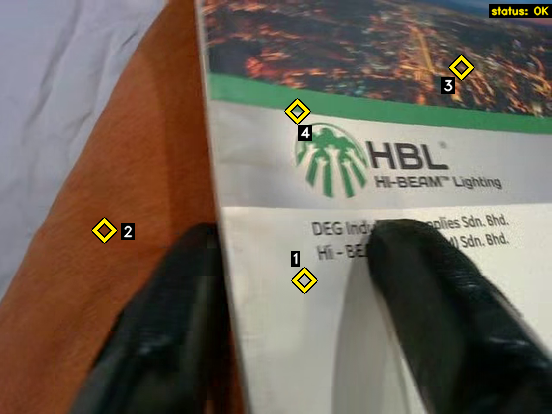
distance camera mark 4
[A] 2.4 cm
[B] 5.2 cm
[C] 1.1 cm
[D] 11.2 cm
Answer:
[D] 11.2 cm
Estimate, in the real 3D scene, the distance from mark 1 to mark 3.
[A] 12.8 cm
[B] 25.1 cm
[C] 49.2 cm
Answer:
[A] 12.8 cm
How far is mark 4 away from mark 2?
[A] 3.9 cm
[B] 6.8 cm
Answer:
[B] 6.8 cm
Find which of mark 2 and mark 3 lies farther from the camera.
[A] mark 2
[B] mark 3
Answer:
[B] mark 3
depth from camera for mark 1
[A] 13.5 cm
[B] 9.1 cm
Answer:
[B] 9.1 cm
